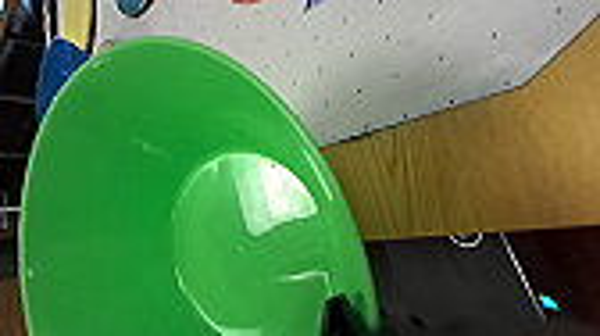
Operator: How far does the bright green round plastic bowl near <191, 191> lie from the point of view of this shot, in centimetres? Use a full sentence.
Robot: The bright green round plastic bowl near <191, 191> has a depth from the camera of 19.3 cm.
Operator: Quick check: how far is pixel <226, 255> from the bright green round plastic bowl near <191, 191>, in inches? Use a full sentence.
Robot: A straight line from pixel <226, 255> to the bright green round plastic bowl near <191, 191> would be 1.7 in long.
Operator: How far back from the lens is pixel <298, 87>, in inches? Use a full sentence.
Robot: The range from the camera to pixel <298, 87> is 9.5 in.
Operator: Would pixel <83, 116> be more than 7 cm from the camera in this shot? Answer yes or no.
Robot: yes
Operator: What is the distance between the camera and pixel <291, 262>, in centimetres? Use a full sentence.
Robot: In camera coordinates, pixel <291, 262> has a depth of 16.5 cm.
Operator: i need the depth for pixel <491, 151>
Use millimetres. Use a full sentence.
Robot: Along the camera's viewing axis, pixel <491, 151> is 161 mm out.
